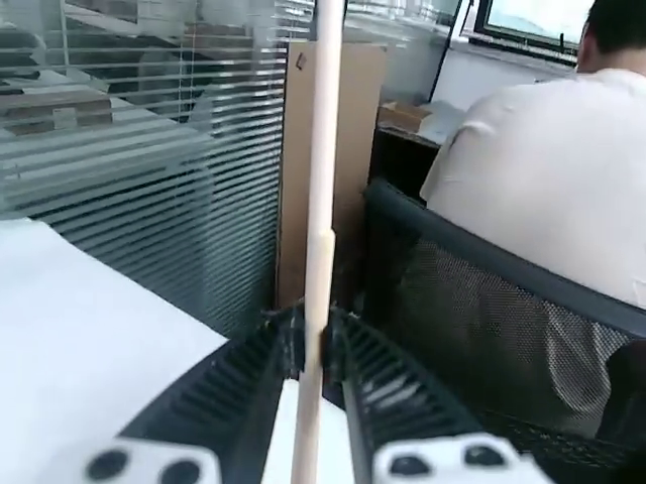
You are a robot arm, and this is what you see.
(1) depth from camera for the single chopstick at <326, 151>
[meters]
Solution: Estimated at 0.121m.
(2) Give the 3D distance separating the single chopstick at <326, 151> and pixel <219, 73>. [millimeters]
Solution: ~891mm
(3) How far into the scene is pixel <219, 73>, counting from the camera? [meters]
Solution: That's 0.921m.
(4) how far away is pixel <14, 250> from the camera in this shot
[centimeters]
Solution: It's 53.9cm away.
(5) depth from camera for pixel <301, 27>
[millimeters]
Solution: I'd estimate 1090mm.
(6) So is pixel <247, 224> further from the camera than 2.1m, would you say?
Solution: nope
